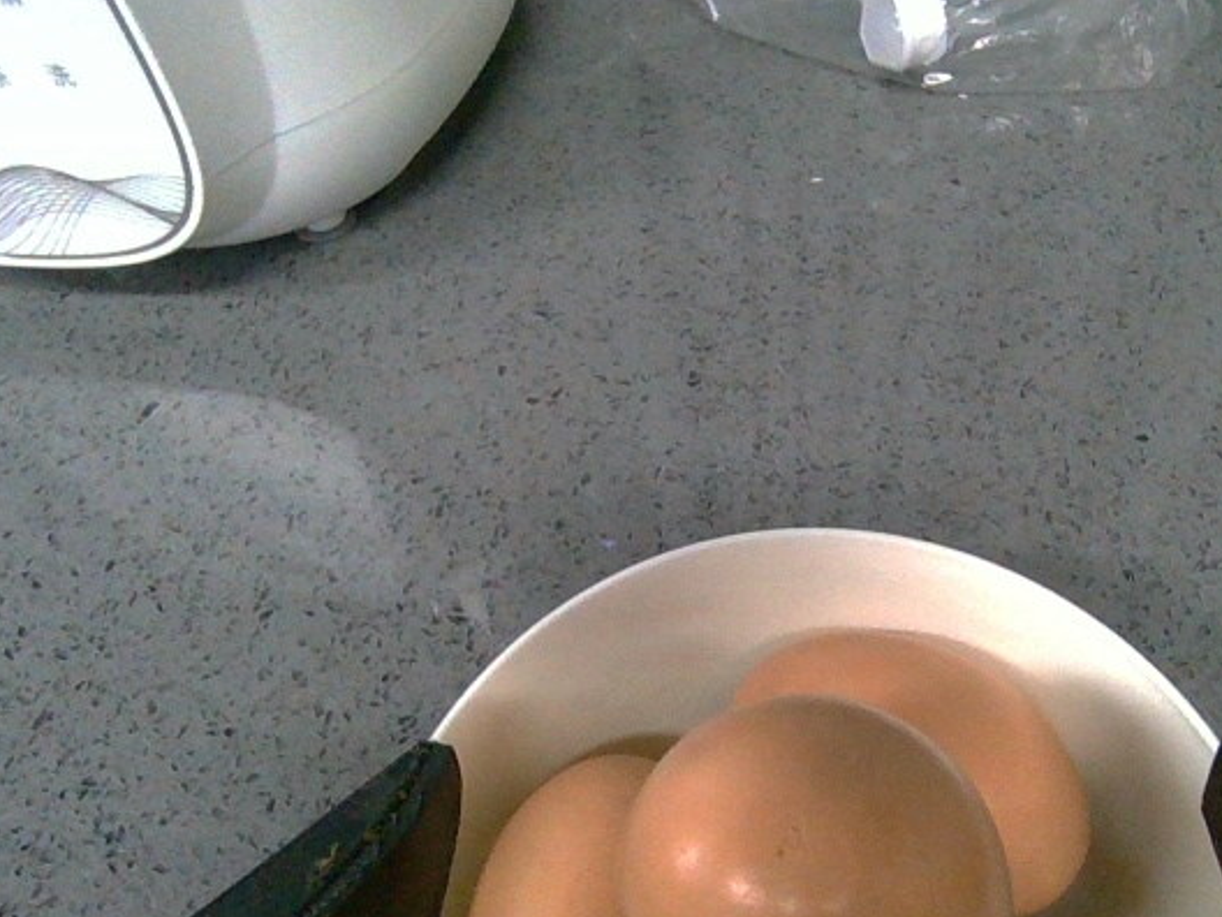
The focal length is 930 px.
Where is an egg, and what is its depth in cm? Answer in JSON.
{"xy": [815, 908], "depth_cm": 8.1}
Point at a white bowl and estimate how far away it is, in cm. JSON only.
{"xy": [646, 654], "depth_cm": 14.3}
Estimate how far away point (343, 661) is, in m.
0.192
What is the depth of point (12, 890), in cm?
16.8
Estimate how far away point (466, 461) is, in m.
0.221
